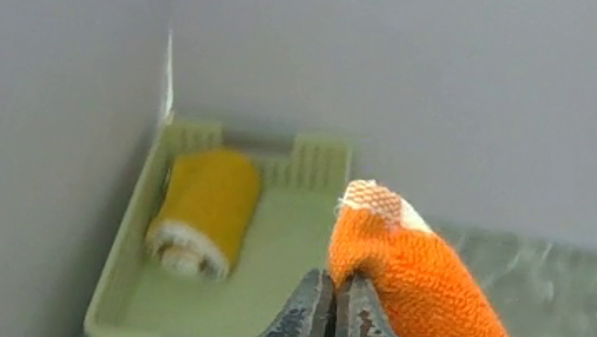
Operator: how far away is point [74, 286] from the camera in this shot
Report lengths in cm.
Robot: About 67.7 centimetres.
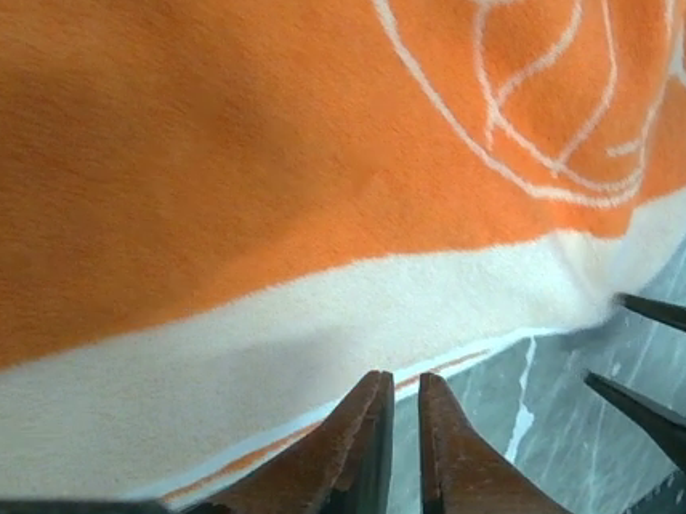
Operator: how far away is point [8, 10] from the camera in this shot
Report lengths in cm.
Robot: About 13.1 centimetres.
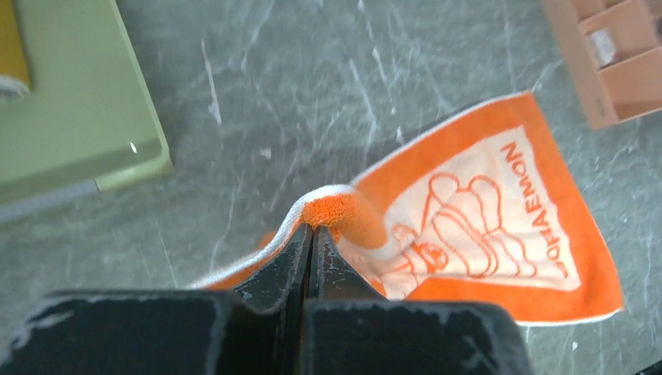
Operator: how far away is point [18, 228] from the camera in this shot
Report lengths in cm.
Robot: About 34.4 centimetres.
